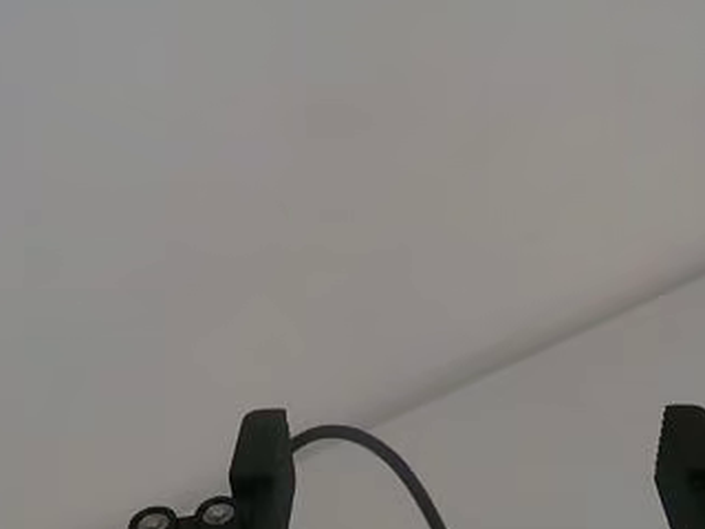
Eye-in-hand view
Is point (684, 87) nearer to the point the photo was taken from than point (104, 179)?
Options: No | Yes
No
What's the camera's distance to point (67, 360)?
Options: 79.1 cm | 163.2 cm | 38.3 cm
38.3 cm
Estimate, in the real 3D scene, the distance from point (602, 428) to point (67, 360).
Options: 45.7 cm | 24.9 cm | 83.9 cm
24.9 cm
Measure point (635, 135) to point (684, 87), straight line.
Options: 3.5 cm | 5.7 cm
3.5 cm
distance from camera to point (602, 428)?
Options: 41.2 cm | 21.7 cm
41.2 cm
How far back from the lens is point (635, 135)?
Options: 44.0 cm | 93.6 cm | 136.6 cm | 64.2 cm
44.0 cm
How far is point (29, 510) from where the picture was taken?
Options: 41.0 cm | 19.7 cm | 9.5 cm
41.0 cm
